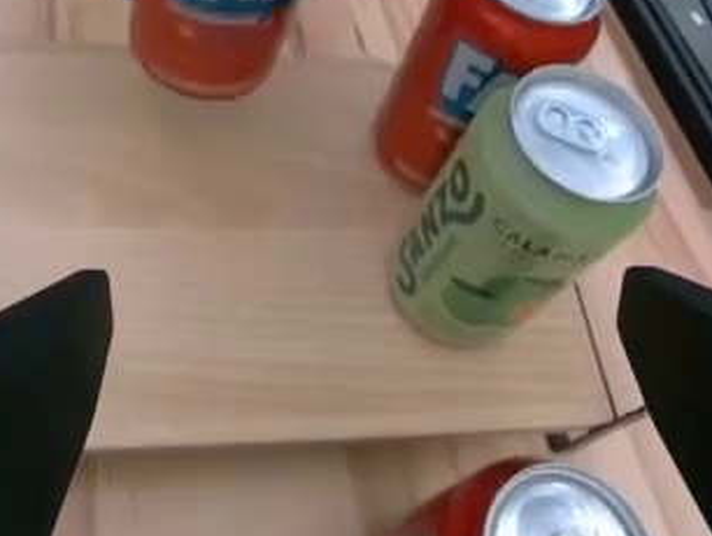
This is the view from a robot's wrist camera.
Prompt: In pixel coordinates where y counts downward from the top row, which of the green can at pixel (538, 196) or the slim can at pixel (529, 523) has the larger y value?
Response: The slim can.

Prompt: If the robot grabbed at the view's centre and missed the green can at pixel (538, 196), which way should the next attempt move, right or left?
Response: Right.

